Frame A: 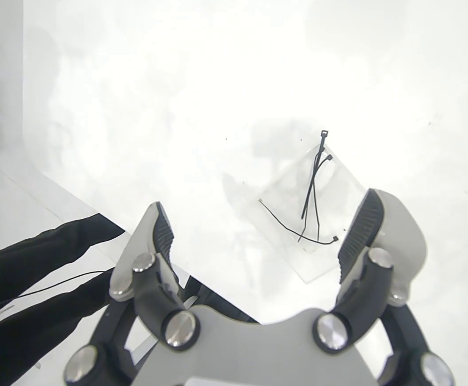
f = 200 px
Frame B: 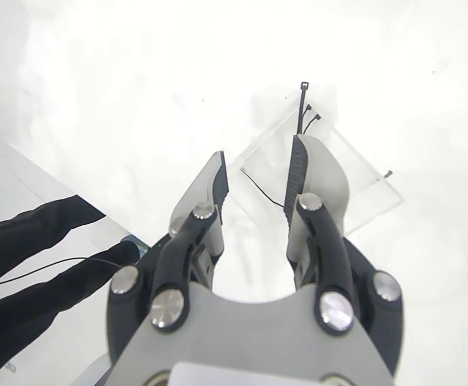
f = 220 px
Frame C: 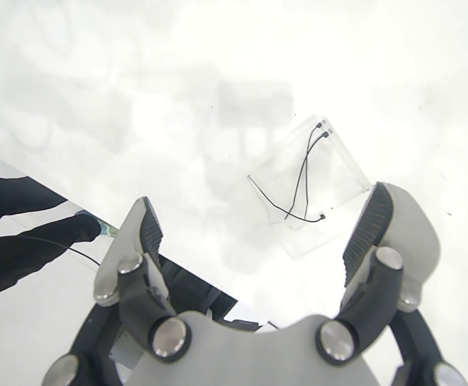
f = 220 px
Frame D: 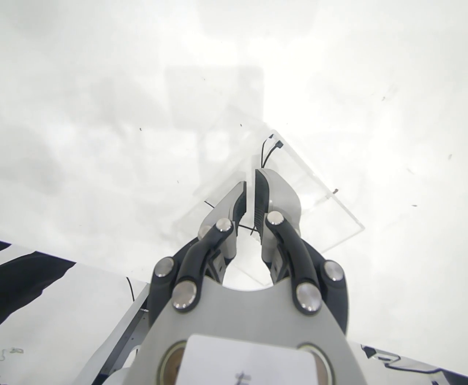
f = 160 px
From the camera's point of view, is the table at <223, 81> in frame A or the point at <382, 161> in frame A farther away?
I think the table at <223, 81> in frame A.
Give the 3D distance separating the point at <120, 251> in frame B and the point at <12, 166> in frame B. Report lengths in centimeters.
About 121.4 cm apart.
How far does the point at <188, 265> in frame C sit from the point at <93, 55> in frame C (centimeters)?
24.7 cm
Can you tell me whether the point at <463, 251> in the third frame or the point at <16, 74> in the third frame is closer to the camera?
The point at <463, 251> in the third frame, by the look of it.
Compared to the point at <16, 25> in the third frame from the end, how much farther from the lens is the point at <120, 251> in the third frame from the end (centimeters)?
Around 90.5 cm deeper.
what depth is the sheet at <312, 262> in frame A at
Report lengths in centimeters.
About 21.0 cm from the camera.
